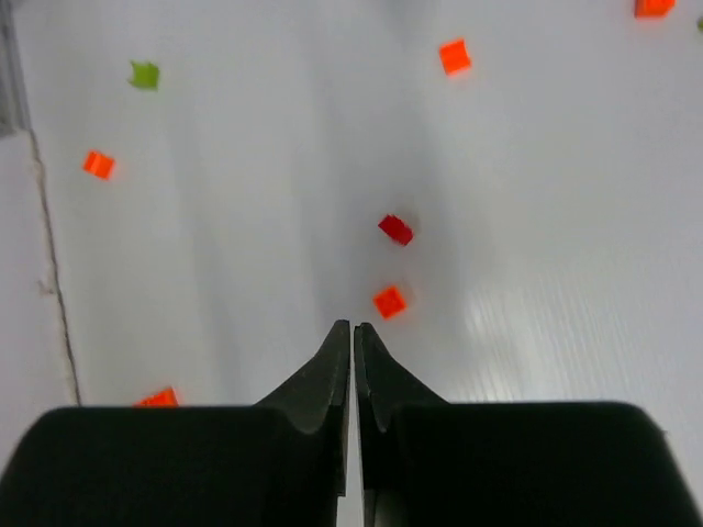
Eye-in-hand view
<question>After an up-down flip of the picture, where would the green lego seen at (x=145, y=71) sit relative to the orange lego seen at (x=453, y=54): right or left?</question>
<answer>Left</answer>
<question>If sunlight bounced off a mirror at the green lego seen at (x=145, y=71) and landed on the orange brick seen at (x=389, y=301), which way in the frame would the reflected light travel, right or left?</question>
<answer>Right</answer>
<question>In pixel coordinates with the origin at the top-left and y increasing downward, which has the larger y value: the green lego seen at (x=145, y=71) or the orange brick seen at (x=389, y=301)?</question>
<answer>The orange brick</answer>
